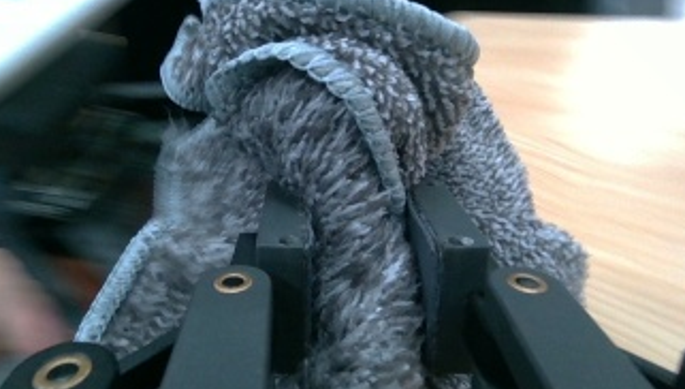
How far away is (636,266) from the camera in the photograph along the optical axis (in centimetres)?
26.5

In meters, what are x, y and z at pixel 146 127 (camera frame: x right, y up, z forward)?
(-0.071, 0.024, 0.163)

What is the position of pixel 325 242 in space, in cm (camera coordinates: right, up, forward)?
(-0.3, -0.9, 8.7)

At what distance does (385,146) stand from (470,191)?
0.04 metres

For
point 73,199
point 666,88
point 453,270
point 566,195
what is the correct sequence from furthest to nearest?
point 666,88 → point 566,195 → point 73,199 → point 453,270

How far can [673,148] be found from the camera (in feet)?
1.09

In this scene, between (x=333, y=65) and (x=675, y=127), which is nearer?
(x=333, y=65)

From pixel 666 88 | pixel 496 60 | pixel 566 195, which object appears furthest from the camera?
pixel 496 60

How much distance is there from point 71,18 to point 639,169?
1.124 ft

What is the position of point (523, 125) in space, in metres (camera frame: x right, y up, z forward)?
(0.154, 0.059, 0.403)

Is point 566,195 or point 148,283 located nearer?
point 148,283

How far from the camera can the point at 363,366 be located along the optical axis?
80mm

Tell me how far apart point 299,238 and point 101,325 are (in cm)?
4.4

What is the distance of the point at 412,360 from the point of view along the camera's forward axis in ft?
0.27

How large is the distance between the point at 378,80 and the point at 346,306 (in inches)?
1.70

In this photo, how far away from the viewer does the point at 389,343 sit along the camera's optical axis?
0.08 meters

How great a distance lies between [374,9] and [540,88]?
40.0 cm

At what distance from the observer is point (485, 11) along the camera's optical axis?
1492 mm

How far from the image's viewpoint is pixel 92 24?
0.13 metres

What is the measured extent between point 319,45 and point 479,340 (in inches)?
2.39

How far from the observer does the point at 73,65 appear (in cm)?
12.4

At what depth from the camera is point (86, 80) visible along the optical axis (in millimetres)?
129

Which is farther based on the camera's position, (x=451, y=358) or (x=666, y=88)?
(x=666, y=88)
